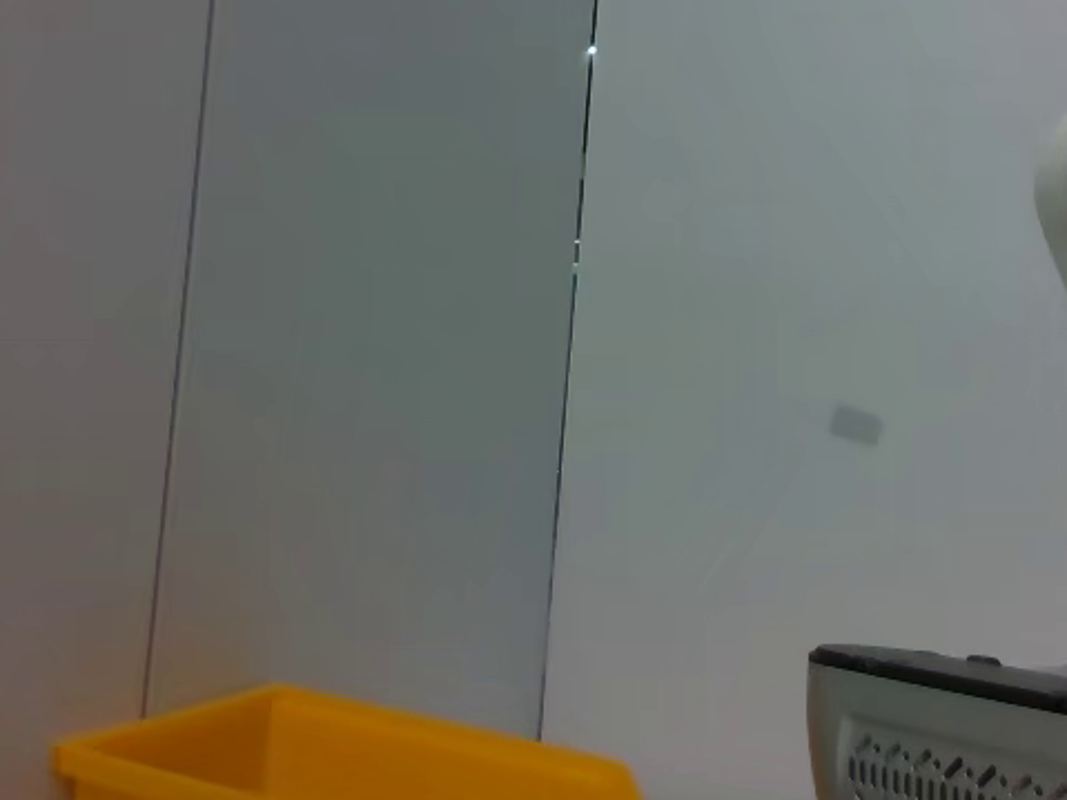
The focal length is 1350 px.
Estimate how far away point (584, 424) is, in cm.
93.6
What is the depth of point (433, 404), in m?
0.783
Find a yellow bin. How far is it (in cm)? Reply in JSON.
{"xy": [270, 752], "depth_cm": 62.9}
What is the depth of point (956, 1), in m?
0.855
